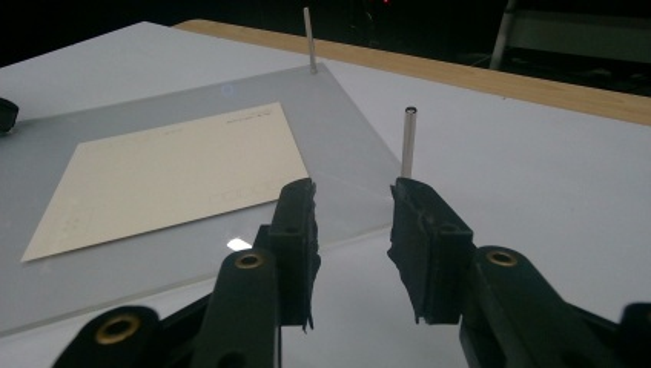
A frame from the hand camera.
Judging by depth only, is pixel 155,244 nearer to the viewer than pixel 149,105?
Yep
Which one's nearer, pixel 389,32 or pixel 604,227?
pixel 604,227
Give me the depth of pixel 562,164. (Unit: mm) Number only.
240
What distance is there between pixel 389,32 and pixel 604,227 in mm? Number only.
1823
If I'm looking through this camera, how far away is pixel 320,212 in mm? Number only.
219
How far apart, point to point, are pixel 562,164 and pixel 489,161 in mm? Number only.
51
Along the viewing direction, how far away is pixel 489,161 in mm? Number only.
247
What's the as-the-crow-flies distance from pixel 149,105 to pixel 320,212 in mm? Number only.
240
